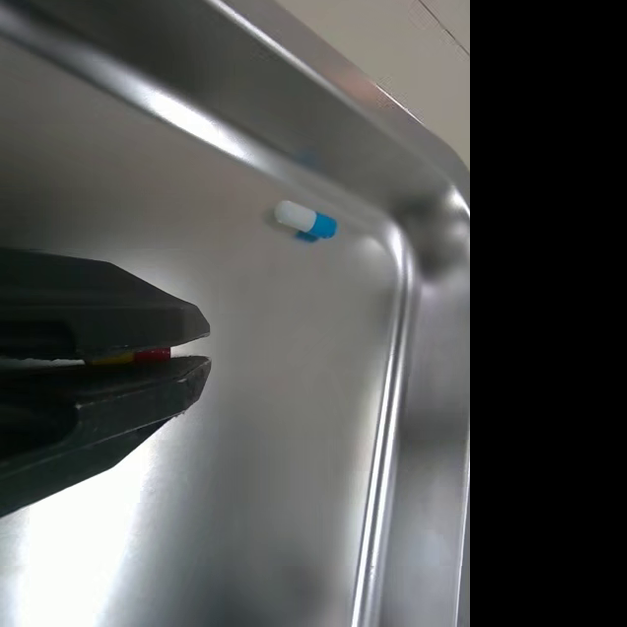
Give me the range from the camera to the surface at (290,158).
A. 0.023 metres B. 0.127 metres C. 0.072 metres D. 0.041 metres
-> B
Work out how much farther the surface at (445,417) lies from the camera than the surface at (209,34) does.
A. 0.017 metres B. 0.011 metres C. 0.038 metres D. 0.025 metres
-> C
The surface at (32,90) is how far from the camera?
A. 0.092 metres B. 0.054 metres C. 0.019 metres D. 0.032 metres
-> A
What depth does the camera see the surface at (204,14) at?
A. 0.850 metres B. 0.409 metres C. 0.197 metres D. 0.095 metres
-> D
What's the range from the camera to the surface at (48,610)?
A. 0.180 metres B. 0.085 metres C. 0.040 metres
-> B
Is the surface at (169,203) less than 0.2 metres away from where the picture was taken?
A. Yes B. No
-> A
